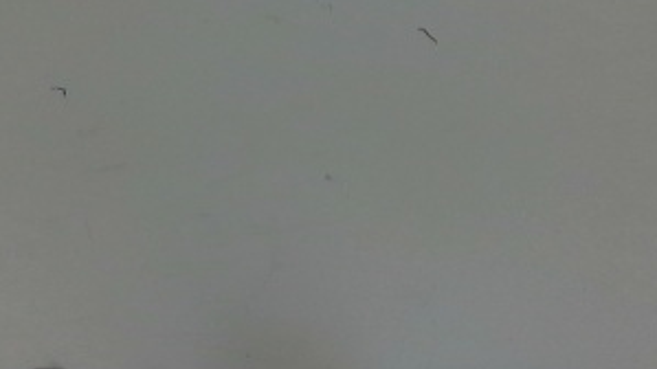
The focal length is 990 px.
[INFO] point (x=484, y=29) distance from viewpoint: 553 mm.
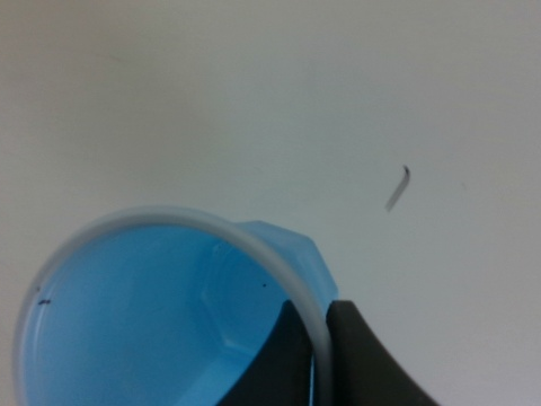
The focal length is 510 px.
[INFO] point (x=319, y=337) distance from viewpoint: 103 mm.
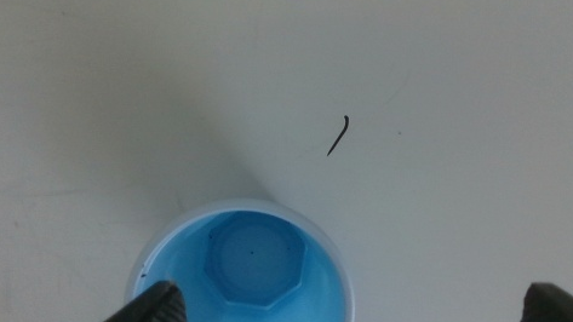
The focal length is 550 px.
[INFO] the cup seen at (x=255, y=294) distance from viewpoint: 250 mm.
